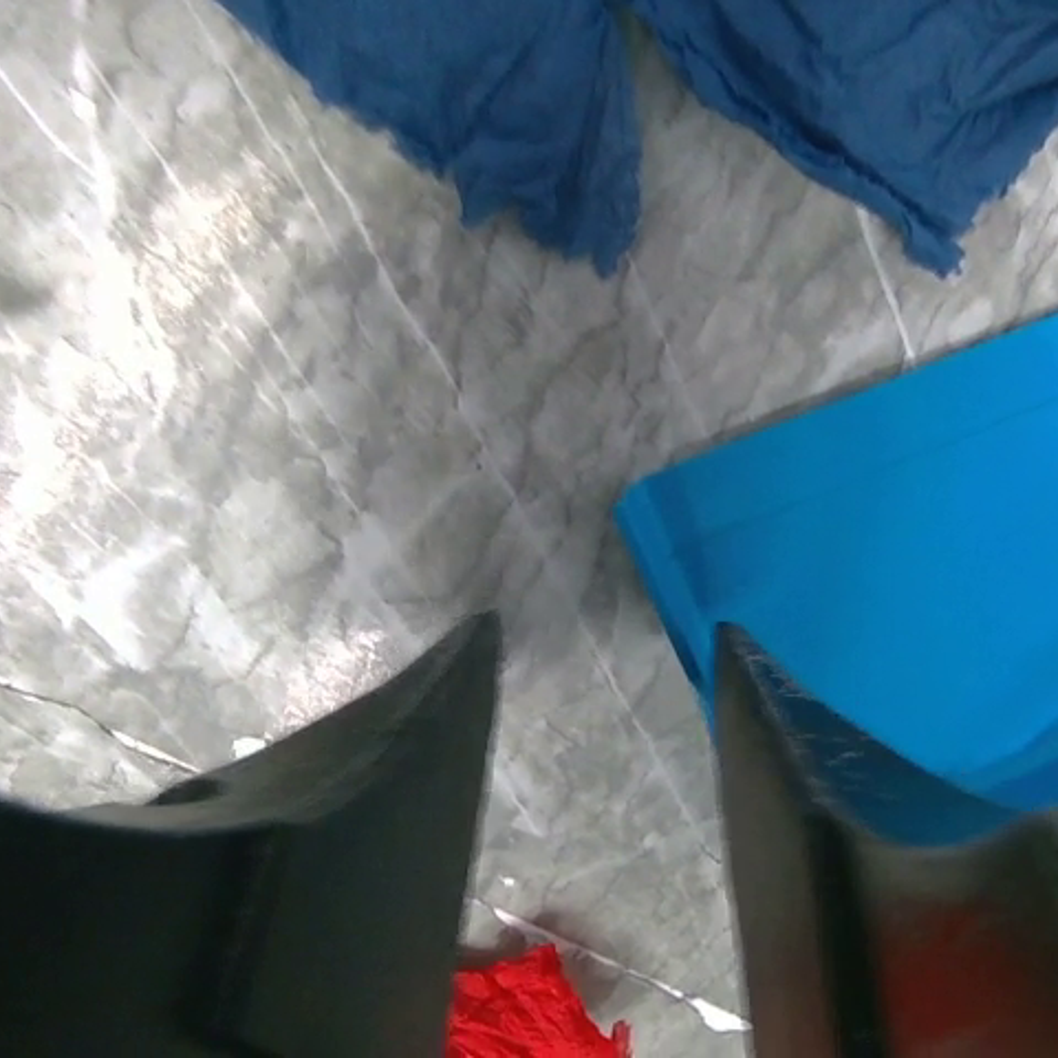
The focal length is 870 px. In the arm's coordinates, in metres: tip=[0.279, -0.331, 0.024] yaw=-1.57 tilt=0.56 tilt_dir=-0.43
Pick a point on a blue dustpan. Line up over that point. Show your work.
Blue dustpan: pixel (1003, 552)
Where the gripper would land: (592, 606)
Error right in the picture ≈ 0.084 m
Error up in the picture ≈ 0.004 m
Picture right, in the arm's axes = (cos(yaw), sin(yaw)) = (cos(-1.57), sin(-1.57)) = (0.001, -1.000)
Picture up, in the arm's axes = (-sin(yaw), cos(yaw)) = (1.000, 0.001)
Move = error right × picture right + error up × picture up = 0.084 × (0.001, -1.000) + 0.004 × (1.000, 0.001) = (0.004, -0.084) m
Goal = tip + move = (0.279, -0.331) + (0.004, -0.084) = (0.283, -0.415) m
Distance to move = √(0.004² + (-0.084)²) = 0.084 m
Already lined up (within 0.02 m)? 0.084 ≥ 0.02, so no
